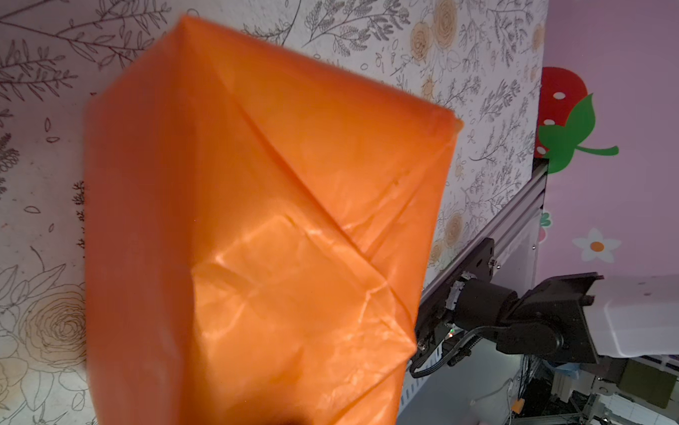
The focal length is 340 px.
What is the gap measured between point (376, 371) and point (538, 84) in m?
0.532

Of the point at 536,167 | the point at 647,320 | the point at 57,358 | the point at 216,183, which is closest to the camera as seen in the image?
the point at 216,183

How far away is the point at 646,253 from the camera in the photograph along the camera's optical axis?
55.6cm

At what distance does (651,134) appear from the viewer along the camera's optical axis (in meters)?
0.513

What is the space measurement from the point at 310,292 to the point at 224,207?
2.7cm

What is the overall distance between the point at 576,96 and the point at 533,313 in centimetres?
34.3

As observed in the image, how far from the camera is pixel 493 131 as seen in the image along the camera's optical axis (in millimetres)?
439

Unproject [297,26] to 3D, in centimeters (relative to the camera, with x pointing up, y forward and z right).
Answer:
(10.3, 21.5, -2.7)

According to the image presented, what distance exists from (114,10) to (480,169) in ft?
1.286

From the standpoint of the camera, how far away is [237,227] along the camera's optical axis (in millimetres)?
62

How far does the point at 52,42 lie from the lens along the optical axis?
0.432 ft

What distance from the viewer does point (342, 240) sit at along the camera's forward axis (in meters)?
0.076

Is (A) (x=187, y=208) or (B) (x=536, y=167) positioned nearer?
(A) (x=187, y=208)

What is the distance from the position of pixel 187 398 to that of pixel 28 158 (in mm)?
129

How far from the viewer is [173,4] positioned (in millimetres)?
163

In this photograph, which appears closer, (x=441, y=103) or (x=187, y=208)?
(x=187, y=208)

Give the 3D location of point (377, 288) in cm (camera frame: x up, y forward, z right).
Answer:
(-1.8, 8.5, 0.9)

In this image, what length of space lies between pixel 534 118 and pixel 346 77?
1.752 ft

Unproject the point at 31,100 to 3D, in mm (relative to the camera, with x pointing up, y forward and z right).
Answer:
(42, 128, -124)

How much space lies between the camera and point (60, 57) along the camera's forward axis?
0.134 meters

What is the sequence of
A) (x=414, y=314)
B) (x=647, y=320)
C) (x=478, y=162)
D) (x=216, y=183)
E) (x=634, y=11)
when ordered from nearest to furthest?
1. (x=216, y=183)
2. (x=414, y=314)
3. (x=647, y=320)
4. (x=478, y=162)
5. (x=634, y=11)

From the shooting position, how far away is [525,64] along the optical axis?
18.48 inches

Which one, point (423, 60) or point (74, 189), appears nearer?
point (74, 189)
